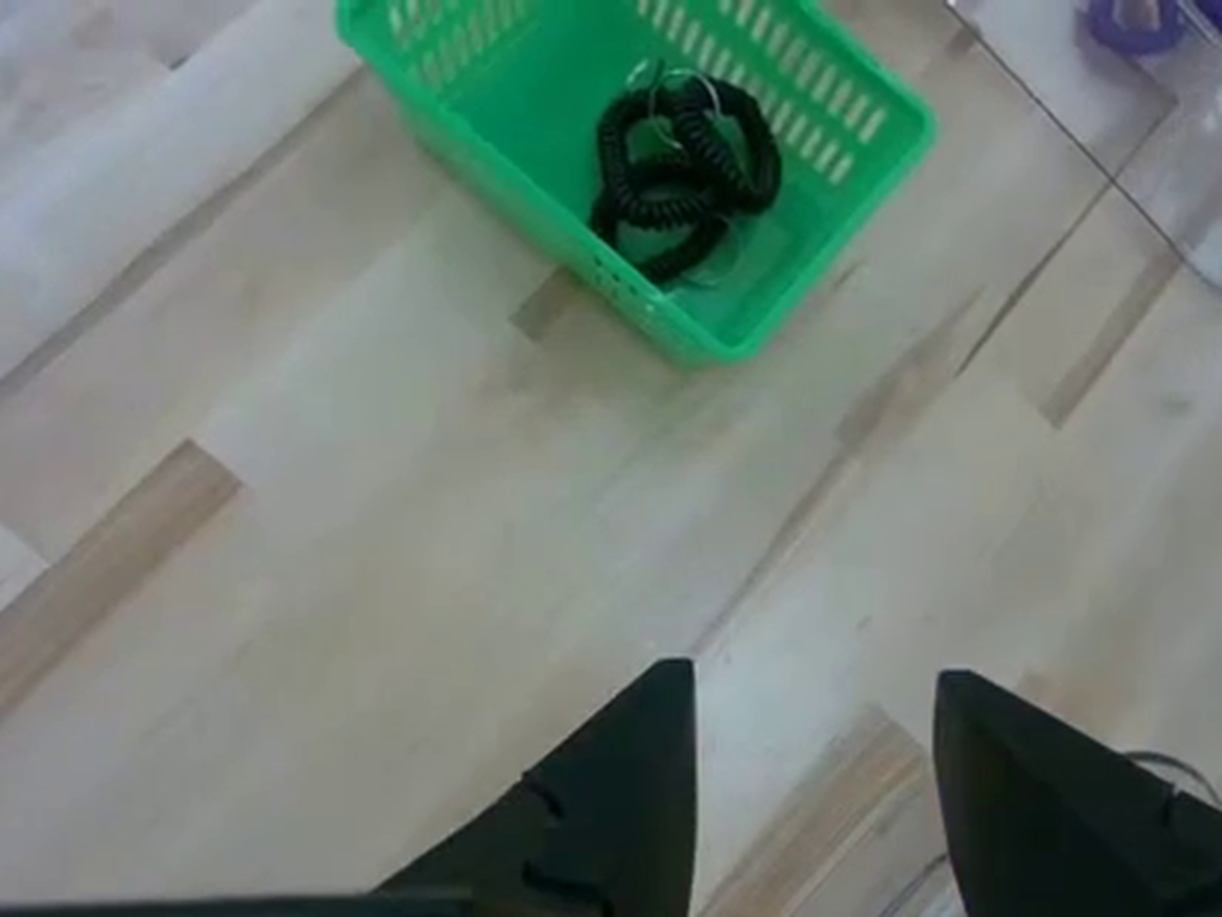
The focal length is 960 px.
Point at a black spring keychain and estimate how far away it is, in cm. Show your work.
Location: (684, 187)
Opposite edges: (618, 97), (729, 232)
Apparent size = √((729 − 618)² + (232 − 97)²) = 175 px
Physical size ≈ 6.0 cm
Depth = focal length × physical size / apparent size = 960 × 6.0 / 175 = 32.9 cm
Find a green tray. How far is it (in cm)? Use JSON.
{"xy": [507, 72], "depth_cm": 34.8}
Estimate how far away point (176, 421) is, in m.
0.315
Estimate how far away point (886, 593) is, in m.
0.370
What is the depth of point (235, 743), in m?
0.304
